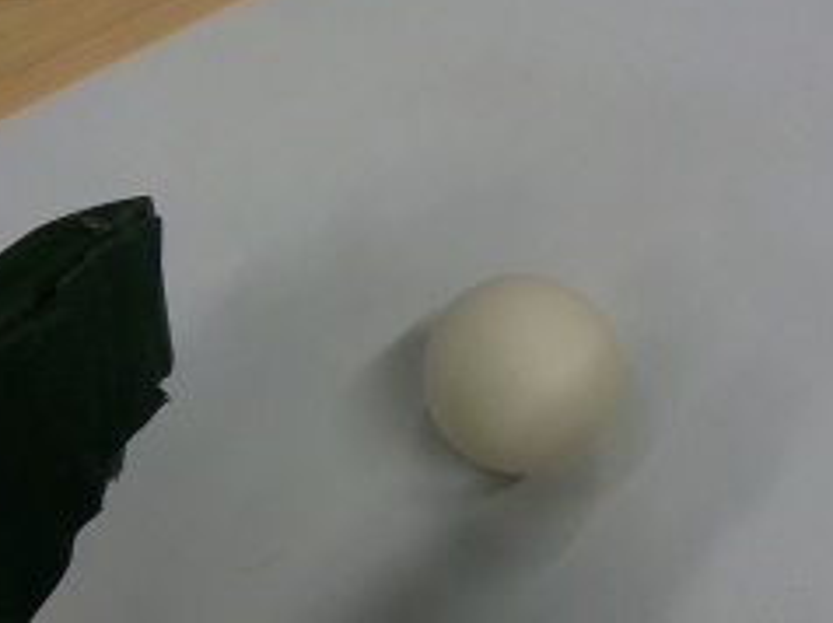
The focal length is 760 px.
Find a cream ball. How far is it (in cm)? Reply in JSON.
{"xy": [519, 372], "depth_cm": 14.1}
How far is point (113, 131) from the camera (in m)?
0.213
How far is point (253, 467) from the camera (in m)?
0.161
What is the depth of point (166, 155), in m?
0.209
